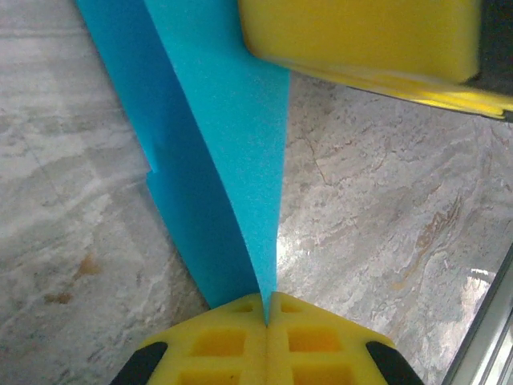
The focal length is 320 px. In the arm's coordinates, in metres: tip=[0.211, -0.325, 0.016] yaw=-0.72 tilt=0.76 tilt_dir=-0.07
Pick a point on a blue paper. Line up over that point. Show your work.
Blue paper: pixel (216, 120)
Going straight down, the gripper lands at: (259, 308)
Error right in the image ≈ -0.019 m
Error up in the image ≈ 0.053 m
Image right, in the arm's axes = (cos(yaw), sin(yaw)) = (cos(-0.72), sin(-0.72)) = (0.752, -0.659)
Image up, in the arm's axes = (-sin(yaw), cos(yaw)) = (0.659, 0.752)
Move = error right × image right + error up × image up = -0.019 × (0.752, -0.659) + 0.053 × (0.659, 0.752) = (0.021, 0.052) m
Goal = tip + move = (0.211, -0.325) + (0.021, 0.052) = (0.232, -0.273) m
Length of the move = √(0.021² + 0.052²) = 0.056 m
Lined up before moving (within 0.02 m)? 0.056 ≥ 0.02, so no
